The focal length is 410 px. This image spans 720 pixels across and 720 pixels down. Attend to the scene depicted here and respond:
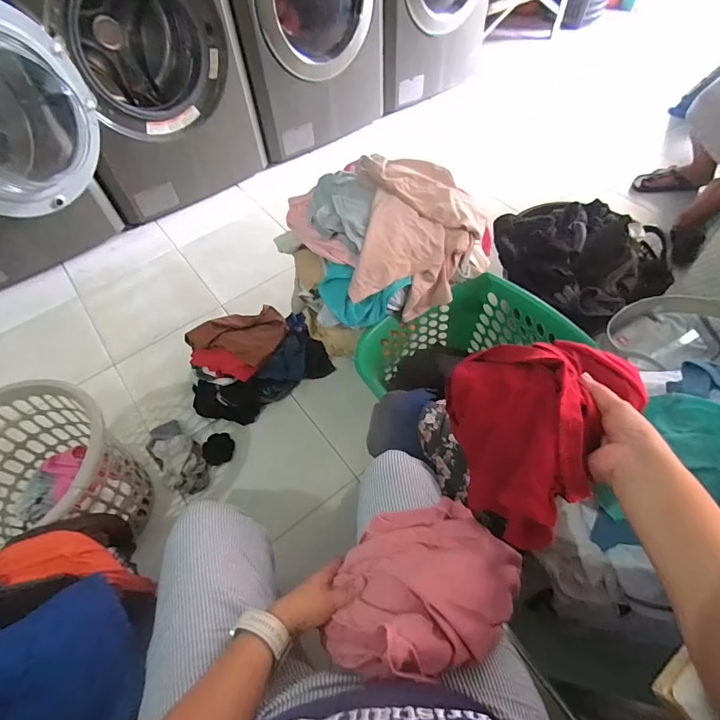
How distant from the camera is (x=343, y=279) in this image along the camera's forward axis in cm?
76.9

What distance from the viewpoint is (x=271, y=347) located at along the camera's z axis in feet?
3.905

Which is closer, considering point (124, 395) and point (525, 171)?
point (124, 395)

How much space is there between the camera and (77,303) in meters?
1.482

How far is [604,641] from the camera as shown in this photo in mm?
852

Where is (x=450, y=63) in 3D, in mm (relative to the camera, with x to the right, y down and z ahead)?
(450, -1481, 2056)

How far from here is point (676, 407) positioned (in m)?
0.634

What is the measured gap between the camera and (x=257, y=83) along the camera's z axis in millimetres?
1614

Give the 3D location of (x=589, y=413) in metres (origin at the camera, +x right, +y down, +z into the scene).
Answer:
(0.242, 0.056, 0.431)

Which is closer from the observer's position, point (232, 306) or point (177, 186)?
point (232, 306)

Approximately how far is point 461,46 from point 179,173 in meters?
1.503

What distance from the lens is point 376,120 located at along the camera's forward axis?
2.050m

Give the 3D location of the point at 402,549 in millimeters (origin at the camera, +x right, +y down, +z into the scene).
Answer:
(49, 218, 467)

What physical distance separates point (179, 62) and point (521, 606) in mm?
2344

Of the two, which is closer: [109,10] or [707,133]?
[707,133]

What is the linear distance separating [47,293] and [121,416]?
663 mm

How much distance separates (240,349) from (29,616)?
737mm

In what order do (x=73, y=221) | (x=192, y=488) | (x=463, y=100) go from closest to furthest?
1. (x=192, y=488)
2. (x=73, y=221)
3. (x=463, y=100)

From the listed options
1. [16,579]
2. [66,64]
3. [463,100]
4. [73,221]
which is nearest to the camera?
[16,579]

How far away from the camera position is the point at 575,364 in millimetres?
484

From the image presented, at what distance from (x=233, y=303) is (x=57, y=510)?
856 mm

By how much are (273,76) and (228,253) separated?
721 mm

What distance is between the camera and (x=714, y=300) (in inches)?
36.63
